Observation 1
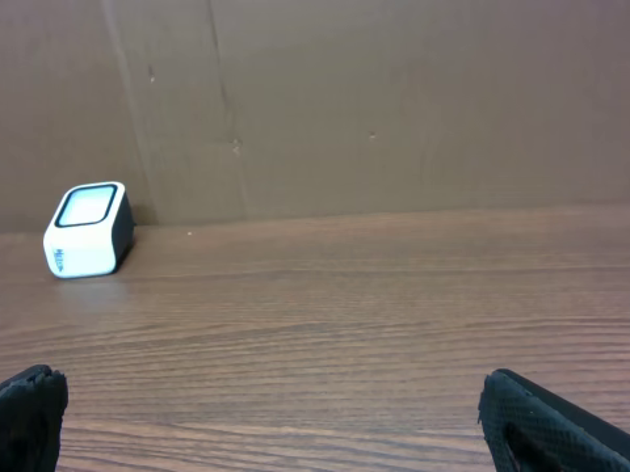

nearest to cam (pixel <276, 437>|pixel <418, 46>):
pixel <276, 437>
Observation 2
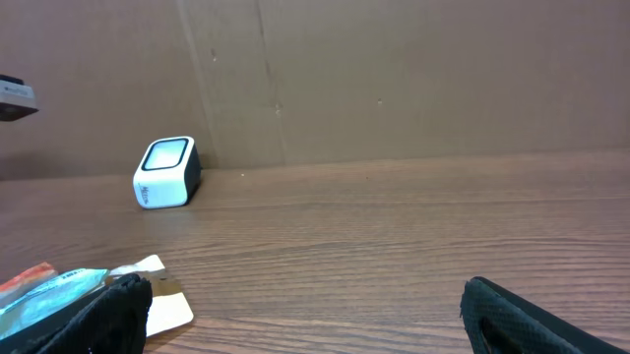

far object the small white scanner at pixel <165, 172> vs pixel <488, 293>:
small white scanner at pixel <165, 172>
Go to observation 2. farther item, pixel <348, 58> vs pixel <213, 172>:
pixel <213, 172>
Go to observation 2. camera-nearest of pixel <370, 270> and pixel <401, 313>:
pixel <401, 313>
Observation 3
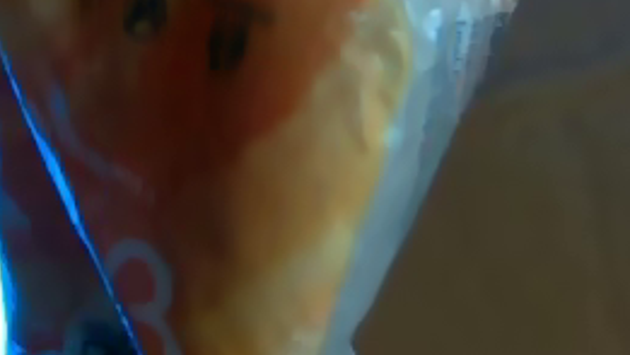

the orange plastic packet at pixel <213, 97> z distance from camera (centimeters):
6.4
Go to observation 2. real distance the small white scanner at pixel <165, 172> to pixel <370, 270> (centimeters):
37.2
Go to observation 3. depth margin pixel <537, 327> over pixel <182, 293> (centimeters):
16.7
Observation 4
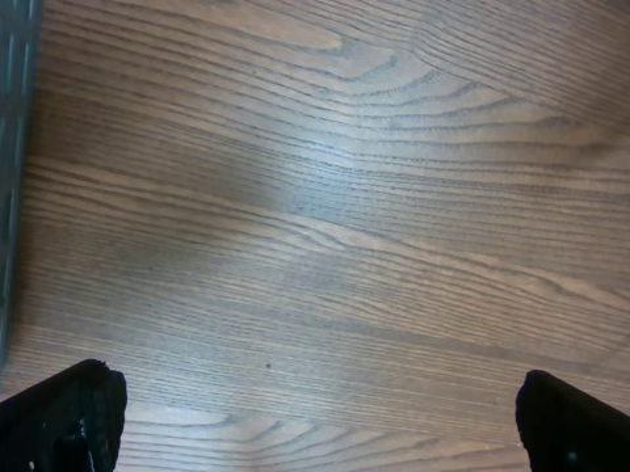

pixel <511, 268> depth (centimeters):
34.1
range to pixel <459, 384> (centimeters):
35.9
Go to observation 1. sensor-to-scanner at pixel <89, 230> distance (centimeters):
51.0
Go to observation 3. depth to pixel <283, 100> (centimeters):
6.1
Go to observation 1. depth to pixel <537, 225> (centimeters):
55.2
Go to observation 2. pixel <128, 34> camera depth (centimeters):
59.0
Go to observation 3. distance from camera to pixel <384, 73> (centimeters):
6.1
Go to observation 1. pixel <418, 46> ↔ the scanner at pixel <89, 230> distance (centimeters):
46.5
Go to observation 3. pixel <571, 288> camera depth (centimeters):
22.8
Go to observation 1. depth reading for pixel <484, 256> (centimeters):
49.6
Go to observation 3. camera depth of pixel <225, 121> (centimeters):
6.4
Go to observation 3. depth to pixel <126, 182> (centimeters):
7.2
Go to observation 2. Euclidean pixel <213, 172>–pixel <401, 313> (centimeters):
48.6
